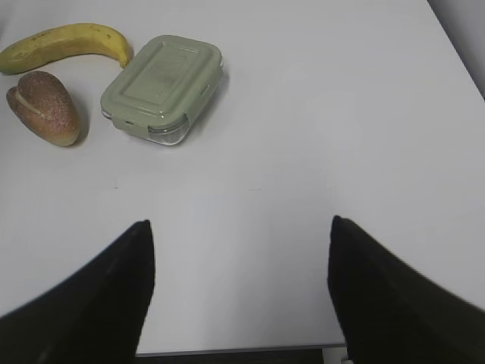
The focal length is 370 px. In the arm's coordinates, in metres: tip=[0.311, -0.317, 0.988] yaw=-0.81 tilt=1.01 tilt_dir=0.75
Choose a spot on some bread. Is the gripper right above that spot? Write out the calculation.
Bread: pixel (45, 108)
Going straight down, the gripper lands at: (230, 348)
Offset right in the image: about -0.202 m
Offset up in the image: about 0.236 m
Image right, in the arm's axes = (cos(yaw), sin(yaw)) = (cos(-0.81), sin(-0.81)) = (0.689, -0.724)
Image up, in the arm's axes = (-sin(yaw), cos(yaw)) = (0.724, 0.689)
Move = offset right * image right + offset up * image up = -0.202 * (0.689, -0.724) + 0.236 * (0.724, 0.689) = (0.032, 0.309) m
New position = tip + move = (0.311, -0.317) + (0.032, 0.309) = (0.343, -0.008) m
Distance to move = sqrt(0.032^2 + 0.309^2) = 0.311 m
Lined up (within 0.02 m)? 0.311 >= 0.02, so no
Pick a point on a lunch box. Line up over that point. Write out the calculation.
Lunch box: pixel (163, 86)
Going straight down, the gripper lands at: (230, 348)
Offset right in the image: about -0.076 m
Offset up in the image: about 0.251 m
Image right, in the arm's axes = (cos(yaw), sin(yaw)) = (cos(-0.81), sin(-0.81)) = (0.689, -0.724)
Image up, in the arm's axes = (-sin(yaw), cos(yaw)) = (0.724, 0.689)
Move = offset right * image right + offset up * image up = -0.076 * (0.689, -0.724) + 0.251 * (0.724, 0.689) = (0.129, 0.228) m
New position = tip + move = (0.311, -0.317) + (0.129, 0.228) = (0.440, -0.089) m
Distance to move = sqrt(0.129^2 + 0.228^2) = 0.262 m
Lined up before the move (within 0.02 m)? 0.262 >= 0.02, so no
